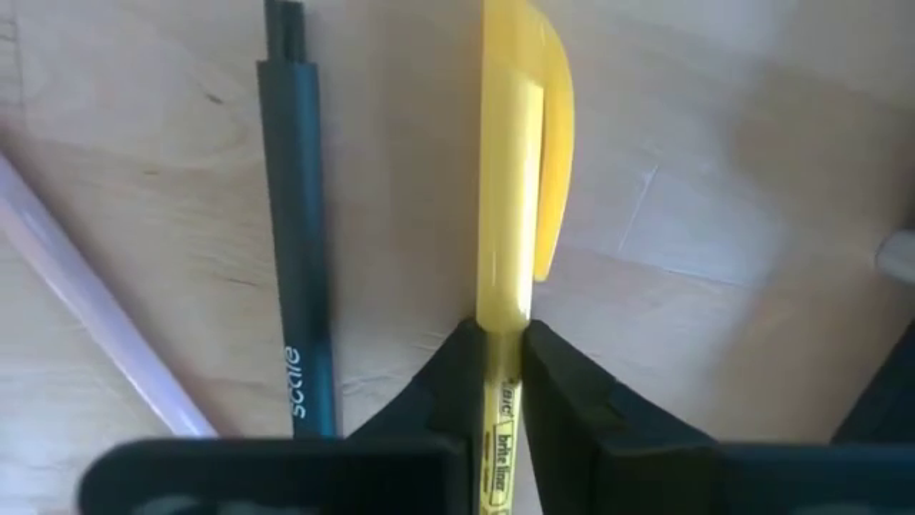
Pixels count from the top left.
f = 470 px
From the gripper's perspective, how far above or below its aim is the black pen at (x=298, y=229)? Up 3.0cm.
Which of the yellow pen at (x=512, y=215) or the pale pencil at (x=100, y=301) is nearest the gripper's fingertips? The yellow pen.
From the jaws, how far left or right is the black pen at (x=298, y=229)? Left 4.0cm.
